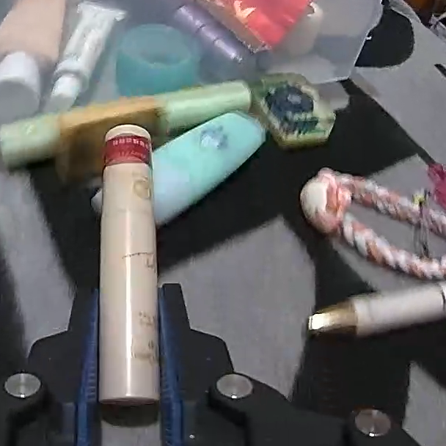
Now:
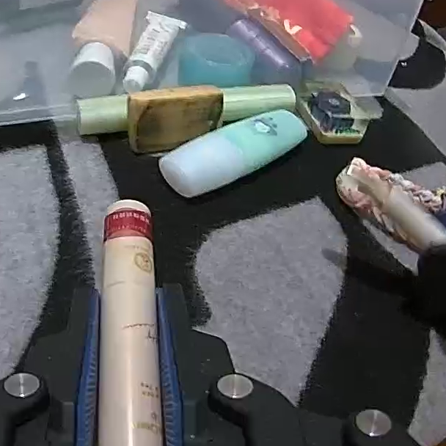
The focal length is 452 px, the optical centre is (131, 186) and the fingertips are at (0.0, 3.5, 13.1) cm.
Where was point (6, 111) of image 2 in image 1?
out of view
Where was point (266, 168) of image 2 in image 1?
[216, 190]
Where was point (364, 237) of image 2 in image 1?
[334, 263]
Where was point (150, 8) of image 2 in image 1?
out of view
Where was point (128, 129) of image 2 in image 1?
[58, 156]
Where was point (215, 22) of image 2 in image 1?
[156, 9]
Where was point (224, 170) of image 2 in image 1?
[168, 199]
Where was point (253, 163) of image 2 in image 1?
[202, 187]
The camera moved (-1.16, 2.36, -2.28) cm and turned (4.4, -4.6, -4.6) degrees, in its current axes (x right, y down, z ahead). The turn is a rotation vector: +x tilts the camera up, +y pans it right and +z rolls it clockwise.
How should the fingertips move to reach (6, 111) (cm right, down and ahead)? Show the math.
In image 1: out of view, so can't triangulate
Estimated depth ≈ 18.9 cm
Right of the camera ≈ -5.4 cm
Down from the camera ≈ -3.3 cm
Offset = (right, down, depth) − fingertips = (-5.4, -3.3, 18.9) − (0.0, 3.5, 13.1) = (-5.4, -6.8, 5.8) cm
Is that point where the fingertips would close? no
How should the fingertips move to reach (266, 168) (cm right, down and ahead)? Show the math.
In image 1: (216, 190)
Lens distortion: small
With the camera's turn undone = (216, 190) rotated by (-4.4, 4.6, 4.6) degrees = (253, 234)
Shift in y = 234 − 168 = 66 px
Pixels from centre = 234 − 186 = 48 px
Depth = (focal length × move down − pixels from centre × move ahead) ÷ shift = (452 × 2.36 − 48 × (-2.28)) ÷ 66 = (1066.72 − (-109.44)) ÷ 66 = 1176.16 ÷ 66 = 17.8 cm
Right of the camera ≈ 5.5 cm
Down from the camera ≈ -0.7 cm
Offset = (right, down, depth) − fingertips = (5.5, -0.7, 17.8) − (0.0, 3.5, 13.1) = (5.5, -4.2, 4.7) cm
Is that point where the fingertips would close? no
